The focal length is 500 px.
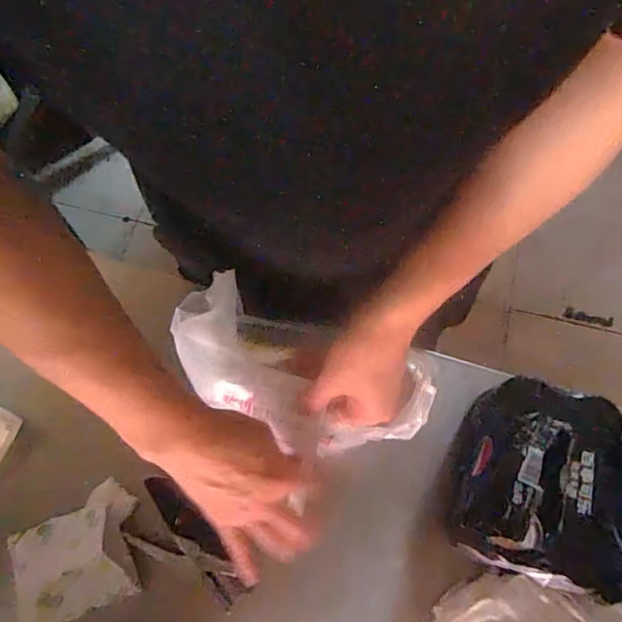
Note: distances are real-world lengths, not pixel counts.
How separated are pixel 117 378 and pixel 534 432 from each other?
405 millimetres

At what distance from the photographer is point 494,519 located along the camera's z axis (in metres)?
0.49

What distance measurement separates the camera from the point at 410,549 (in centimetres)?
61.0

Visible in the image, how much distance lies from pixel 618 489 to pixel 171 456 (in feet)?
1.37

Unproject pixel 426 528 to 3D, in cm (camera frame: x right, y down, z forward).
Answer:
(14.2, 26.9, 61.6)

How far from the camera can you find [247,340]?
49.1cm

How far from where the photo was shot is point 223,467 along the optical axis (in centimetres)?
41.1

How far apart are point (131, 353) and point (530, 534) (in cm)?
40.5

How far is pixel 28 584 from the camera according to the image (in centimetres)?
54.2

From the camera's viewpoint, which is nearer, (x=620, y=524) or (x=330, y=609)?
(x=620, y=524)

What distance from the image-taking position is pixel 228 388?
1.664 ft

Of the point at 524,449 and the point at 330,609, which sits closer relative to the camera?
the point at 524,449

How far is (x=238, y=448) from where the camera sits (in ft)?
1.38

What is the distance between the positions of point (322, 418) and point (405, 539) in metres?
0.25

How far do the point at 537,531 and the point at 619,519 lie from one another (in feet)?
0.24

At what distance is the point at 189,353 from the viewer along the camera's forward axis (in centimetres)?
51.7

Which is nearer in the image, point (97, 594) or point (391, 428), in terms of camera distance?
point (391, 428)

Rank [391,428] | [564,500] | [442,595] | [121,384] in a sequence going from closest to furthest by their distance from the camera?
1. [121,384]
2. [391,428]
3. [564,500]
4. [442,595]

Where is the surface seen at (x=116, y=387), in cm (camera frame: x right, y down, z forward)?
(-15.4, 6.1, 38.9)

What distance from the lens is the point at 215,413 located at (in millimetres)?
426

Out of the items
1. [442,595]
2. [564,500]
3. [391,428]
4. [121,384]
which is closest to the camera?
[121,384]

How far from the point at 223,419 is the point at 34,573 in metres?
0.32

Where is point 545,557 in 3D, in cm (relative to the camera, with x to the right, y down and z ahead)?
(22.2, 23.5, 47.6)
